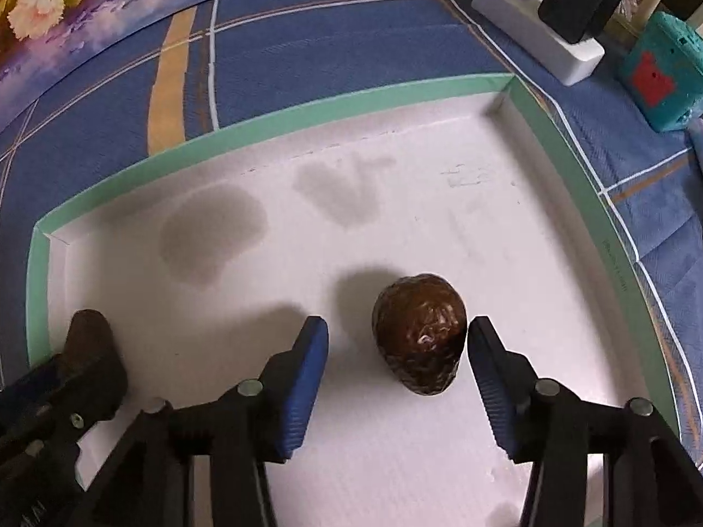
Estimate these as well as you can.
Input: If a depth image from this camera shows near things brighter, would the power strip appear brighter than the rounder dark fruit near (420, 340)?
Output: no
Input: When the wrist drifts left in the image from above the rounder dark fruit near (420, 340), is it going toward or away from the power strip?
Output: away from
Input: Taking x to grow rightward, would the offset dx = x_object - x_centre for the power strip be positive or negative?
Output: positive
Input: Relative to the power strip, does the rounder dark fruit near (420, 340) belong to the background or the foreground of the shot?
Output: the foreground
